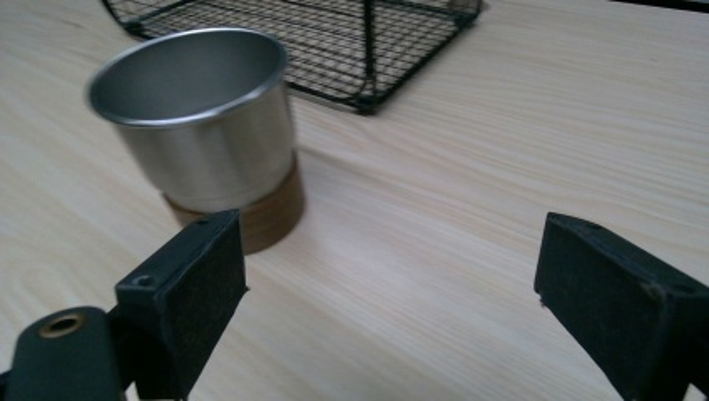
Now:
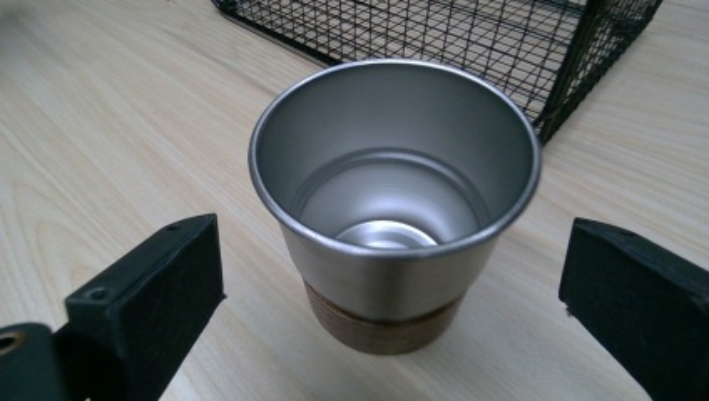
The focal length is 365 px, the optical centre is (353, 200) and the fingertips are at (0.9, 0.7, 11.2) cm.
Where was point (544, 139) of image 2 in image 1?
[377, 98]
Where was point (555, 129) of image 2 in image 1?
[390, 92]
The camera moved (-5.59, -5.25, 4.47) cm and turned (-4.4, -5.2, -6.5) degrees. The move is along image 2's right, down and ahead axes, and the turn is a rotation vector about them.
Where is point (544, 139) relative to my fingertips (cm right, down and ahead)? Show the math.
Same point in image 1: (377, 98)
Lens distortion: small
With the camera's turn undone = (377, 98) rotated by (4.4, 5.2, 6.5) degrees = (425, 71)
Shift in x = 425 − 544 = -119 px
Pixels from centre = 425 − 353 = 72 px
Depth = (focal length × move right − pixels from centre × move ahead) / shift = (365 × (-5.59) − 72 × 4.47) / (-119) = (-2040.35 − 321.84) / (-119) = -2362.19 / (-119) = 19.9 cm
Right of the camera = (x − centre x) × depth / focal length = (544 − 353) × 19.9 / 365 = 10.4 cm
Down from the camera = (y − centre y) × depth / focal length = (139 − 200) × 19.9 / 365 = -3.3 cm
Offset = (right, down, depth) − fingertips = (10.4, -3.3, 19.9) − (0.9, 0.7, 11.2) = (9.5, -4.0, 8.7) cm
Between the fingers? no
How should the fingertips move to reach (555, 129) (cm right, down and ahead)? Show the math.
Same point in image 1: (390, 92)
Lens distortion: small
With the camera's turn undone = (390, 92) rotated by (4.4, 5.2, 6.5) degrees = (439, 66)
Shift in x = 439 − 555 = -116 px
Pixels from centre = 439 − 353 = 86 px
Depth = (focal length × move right − pixels from centre × move ahead) / shift = (365 × (-5.59) − 86 × 4.47) / (-116) = (-2040.35 − 384.42) / (-116) = -2424.77 / (-116) = 20.9 cm
Right of the camera = (x − centre x) × depth / focal length = (555 − 353) × 20.9 / 365 = 11.6 cm
Down from the camera = (y − centre y) × depth / focal length = (129 − 200) × 20.9 / 365 = -4.1 cm
Offset = (right, down, depth) − fingertips = (11.6, -4.1, 20.9) − (0.9, 0.7, 11.2) = (10.7, -4.8, 9.7) cm
Between the fingers? no
